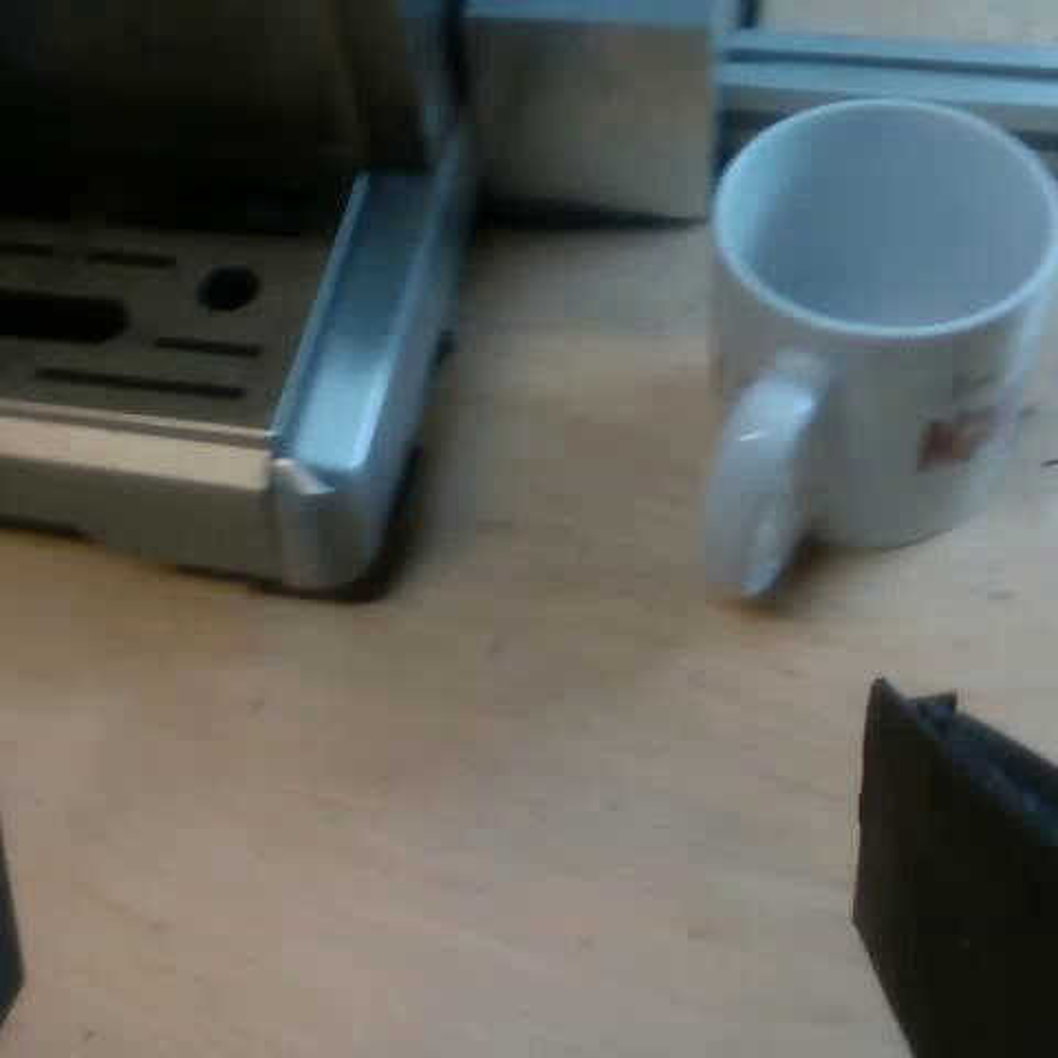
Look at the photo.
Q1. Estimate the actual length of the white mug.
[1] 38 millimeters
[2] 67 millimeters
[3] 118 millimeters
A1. [3] 118 millimeters

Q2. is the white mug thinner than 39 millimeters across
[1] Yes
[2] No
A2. [2] No

